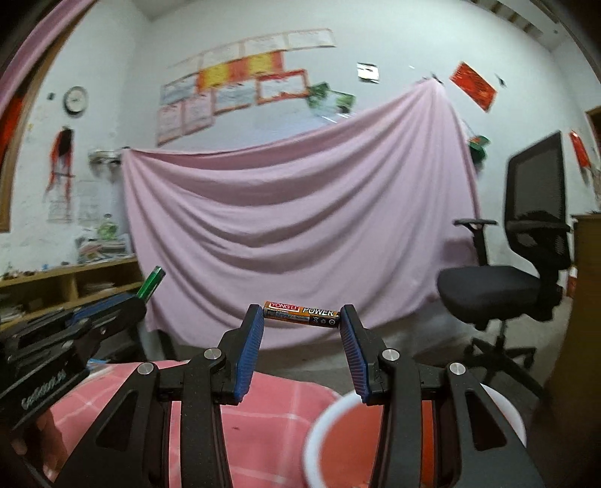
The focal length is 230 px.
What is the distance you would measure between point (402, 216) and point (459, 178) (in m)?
0.39

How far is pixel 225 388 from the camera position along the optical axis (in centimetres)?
6.5

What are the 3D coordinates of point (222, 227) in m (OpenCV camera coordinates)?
(-0.344, -0.104, 1.016)

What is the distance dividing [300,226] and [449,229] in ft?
2.29

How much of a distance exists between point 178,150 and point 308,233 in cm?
86.7

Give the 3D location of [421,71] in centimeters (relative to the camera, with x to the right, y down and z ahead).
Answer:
(74.6, -107.5, 92.3)

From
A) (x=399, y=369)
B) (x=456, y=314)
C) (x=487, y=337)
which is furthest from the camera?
(x=487, y=337)

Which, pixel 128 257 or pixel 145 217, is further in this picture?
pixel 145 217

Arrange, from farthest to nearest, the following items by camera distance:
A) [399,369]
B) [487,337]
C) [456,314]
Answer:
[487,337], [456,314], [399,369]

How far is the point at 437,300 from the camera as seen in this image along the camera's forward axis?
1.00 m

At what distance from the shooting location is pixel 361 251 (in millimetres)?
982

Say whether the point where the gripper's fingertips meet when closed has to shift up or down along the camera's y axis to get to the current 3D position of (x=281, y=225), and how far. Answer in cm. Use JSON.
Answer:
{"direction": "up", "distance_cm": 14.3}

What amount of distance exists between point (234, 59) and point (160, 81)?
574 millimetres

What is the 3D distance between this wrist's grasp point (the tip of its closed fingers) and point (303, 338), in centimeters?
92.8

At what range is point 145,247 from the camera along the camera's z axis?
3.287 ft

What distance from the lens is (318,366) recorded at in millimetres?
1097

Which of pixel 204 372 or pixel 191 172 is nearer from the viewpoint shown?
pixel 204 372

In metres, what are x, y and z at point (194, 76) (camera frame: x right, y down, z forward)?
(-0.662, -1.108, 1.050)

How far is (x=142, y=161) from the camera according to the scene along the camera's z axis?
102.9cm

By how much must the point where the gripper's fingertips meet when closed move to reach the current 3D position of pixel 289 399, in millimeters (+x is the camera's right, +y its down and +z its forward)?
(-13, 175, 148)

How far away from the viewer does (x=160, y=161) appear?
1023 millimetres

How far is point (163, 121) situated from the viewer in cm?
108.4

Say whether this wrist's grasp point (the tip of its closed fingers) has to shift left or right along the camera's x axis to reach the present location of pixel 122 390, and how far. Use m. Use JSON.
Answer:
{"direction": "left", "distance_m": 0.060}

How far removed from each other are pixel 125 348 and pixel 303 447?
4.735 ft

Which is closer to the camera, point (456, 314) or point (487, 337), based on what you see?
point (456, 314)

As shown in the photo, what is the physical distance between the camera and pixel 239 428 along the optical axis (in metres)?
0.22

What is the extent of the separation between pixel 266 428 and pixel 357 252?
33.48 inches
